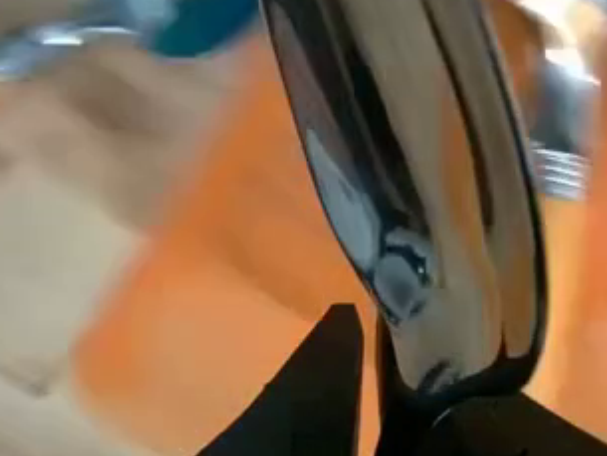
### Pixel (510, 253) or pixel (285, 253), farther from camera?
pixel (285, 253)

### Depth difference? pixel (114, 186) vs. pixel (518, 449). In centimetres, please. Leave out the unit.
13.5

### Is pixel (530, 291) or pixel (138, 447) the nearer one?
pixel (530, 291)

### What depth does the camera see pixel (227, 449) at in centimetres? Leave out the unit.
6.3

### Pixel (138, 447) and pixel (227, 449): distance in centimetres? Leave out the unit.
20.0

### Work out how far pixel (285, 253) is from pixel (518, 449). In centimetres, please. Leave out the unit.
13.7

